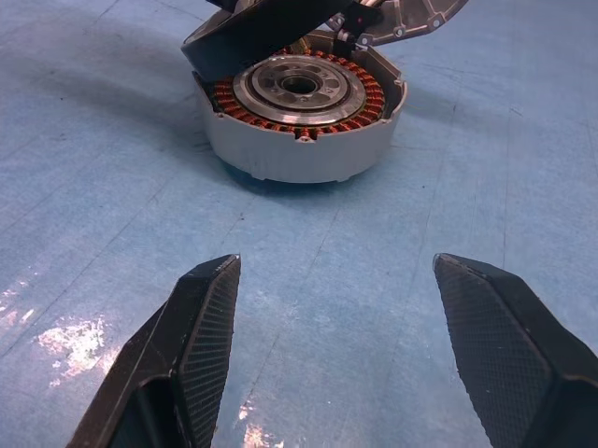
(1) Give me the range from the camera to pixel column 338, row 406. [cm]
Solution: 11.9
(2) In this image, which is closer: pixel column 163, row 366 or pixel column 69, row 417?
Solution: pixel column 163, row 366
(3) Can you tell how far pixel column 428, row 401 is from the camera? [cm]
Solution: 12.1
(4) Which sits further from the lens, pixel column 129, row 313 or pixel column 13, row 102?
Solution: pixel column 13, row 102
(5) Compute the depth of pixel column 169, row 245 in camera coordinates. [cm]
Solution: 15.0
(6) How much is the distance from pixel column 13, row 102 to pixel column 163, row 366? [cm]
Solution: 20.4
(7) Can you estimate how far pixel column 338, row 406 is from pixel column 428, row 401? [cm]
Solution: 3.0
